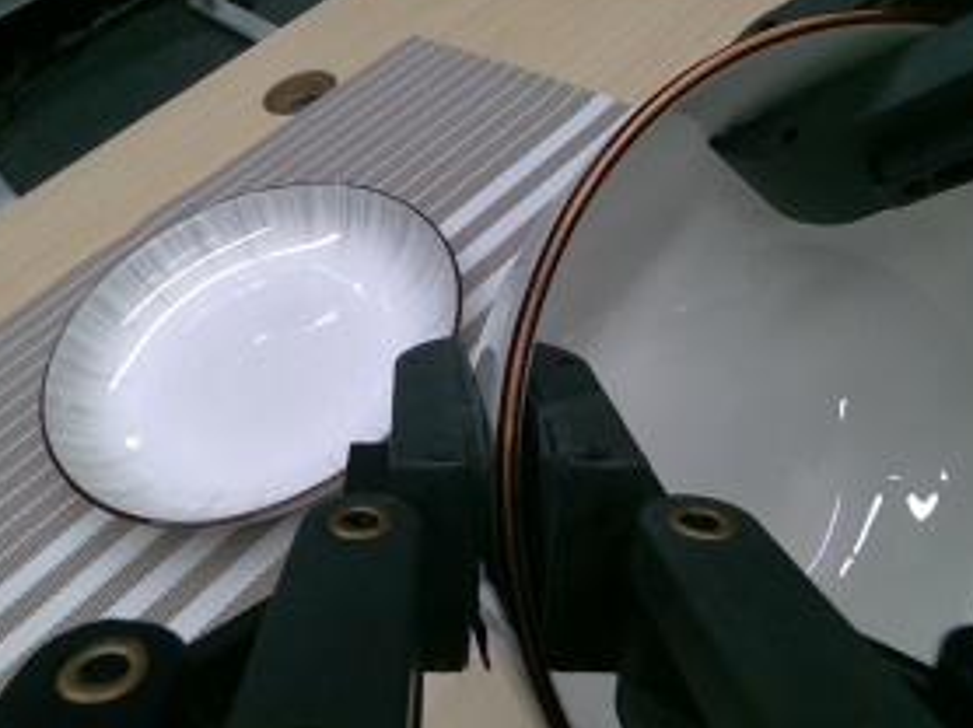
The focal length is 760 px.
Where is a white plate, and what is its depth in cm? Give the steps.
Location: (236, 337)
Opposite edges: (85, 490), (413, 212)
Size in the image = √((413 - 85)² + (490 - 212)²) = 430 px
Physical size ≈ 17.8 cm
Depth = focal length · physical size / size in the image = 760 · 17.8 / 430 = 31.5 cm
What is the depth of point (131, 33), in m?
2.144
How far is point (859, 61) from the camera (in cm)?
10.1
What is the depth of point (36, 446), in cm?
34.3
